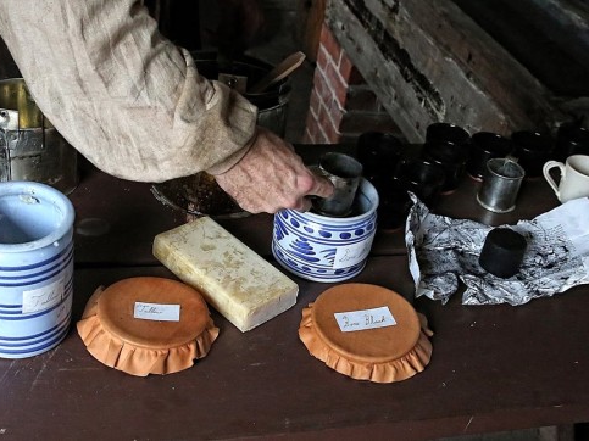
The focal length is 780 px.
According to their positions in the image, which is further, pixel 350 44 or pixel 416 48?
pixel 350 44

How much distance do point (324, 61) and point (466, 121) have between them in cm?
114

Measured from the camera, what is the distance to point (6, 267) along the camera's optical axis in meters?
0.70

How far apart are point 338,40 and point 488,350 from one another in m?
1.75

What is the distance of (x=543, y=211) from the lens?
1161mm

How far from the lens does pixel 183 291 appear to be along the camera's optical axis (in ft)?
2.83

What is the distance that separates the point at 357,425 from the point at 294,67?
21.8 inches

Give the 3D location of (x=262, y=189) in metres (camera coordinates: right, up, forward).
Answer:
(-0.03, 0.03, 0.85)

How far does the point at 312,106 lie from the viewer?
2858 millimetres

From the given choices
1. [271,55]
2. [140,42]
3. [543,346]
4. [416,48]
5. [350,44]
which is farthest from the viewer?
[271,55]

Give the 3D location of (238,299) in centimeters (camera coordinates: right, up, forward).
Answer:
(-6, -9, 85)

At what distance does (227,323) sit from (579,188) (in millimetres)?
599

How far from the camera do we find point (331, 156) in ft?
3.29

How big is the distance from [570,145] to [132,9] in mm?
801

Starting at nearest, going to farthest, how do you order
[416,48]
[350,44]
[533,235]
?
[533,235] → [416,48] → [350,44]

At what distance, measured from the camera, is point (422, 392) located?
81 cm

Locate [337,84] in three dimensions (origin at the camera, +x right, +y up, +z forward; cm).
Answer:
(14, 45, 257)

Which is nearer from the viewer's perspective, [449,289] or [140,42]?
[140,42]

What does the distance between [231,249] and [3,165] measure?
0.30 m

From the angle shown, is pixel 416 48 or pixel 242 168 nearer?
pixel 242 168

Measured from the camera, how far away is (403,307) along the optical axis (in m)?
0.90

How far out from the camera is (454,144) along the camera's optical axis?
3.93 ft

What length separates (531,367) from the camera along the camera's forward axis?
2.85 feet
